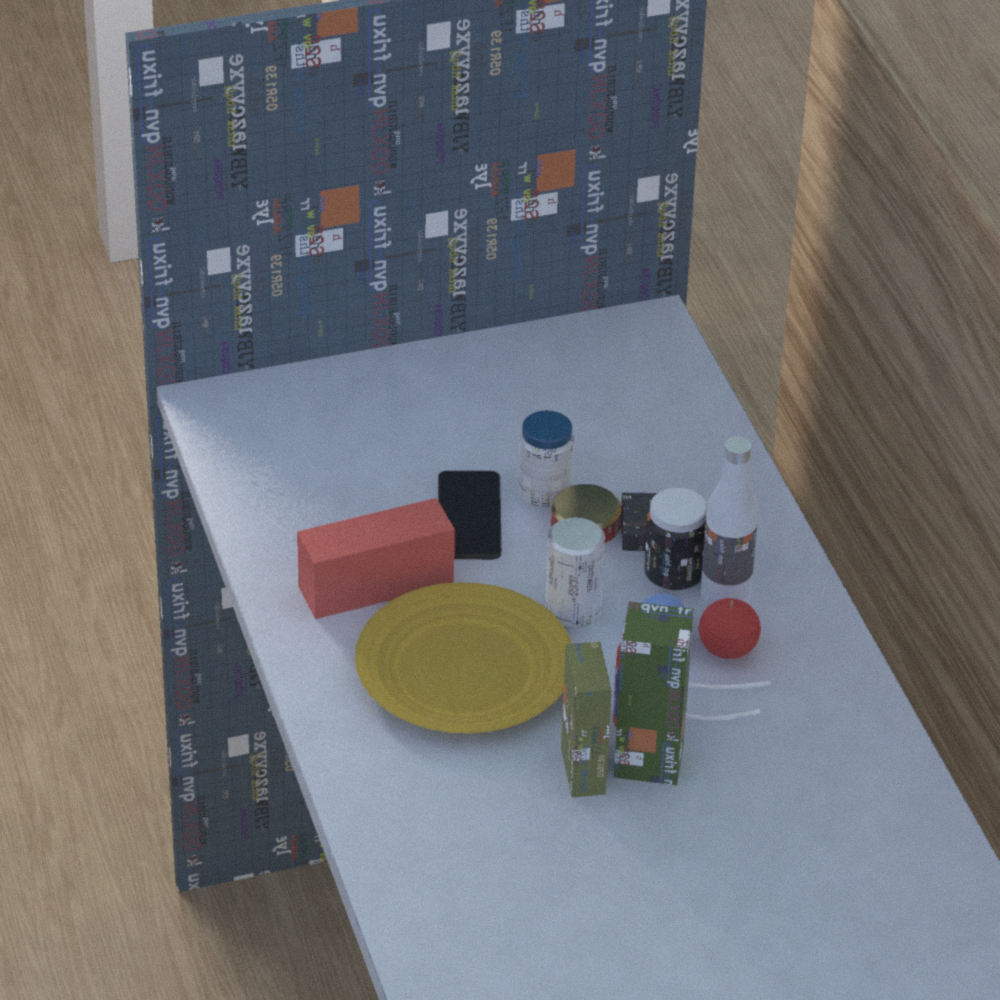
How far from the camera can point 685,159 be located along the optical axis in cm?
451.5

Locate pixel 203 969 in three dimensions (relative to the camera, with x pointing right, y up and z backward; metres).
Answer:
(-0.418, -0.662, -4.992)

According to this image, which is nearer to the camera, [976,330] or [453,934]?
[453,934]

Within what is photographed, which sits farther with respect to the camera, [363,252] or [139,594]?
[139,594]

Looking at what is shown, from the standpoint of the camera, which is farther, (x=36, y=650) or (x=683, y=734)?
(x=36, y=650)

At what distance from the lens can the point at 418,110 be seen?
4.339 meters

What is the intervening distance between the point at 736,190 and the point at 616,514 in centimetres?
225.5

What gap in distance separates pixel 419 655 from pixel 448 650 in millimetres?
35

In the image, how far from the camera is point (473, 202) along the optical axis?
4.456m

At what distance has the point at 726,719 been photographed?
4.053m

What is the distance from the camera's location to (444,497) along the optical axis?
4.328 metres

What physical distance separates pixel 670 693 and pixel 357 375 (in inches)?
32.38

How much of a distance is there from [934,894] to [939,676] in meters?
0.633

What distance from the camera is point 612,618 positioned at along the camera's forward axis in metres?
4.182

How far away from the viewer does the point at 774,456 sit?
492.4 cm

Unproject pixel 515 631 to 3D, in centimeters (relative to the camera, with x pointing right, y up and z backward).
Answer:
(1.8, -15.4, -415.0)

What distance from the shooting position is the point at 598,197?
4512mm
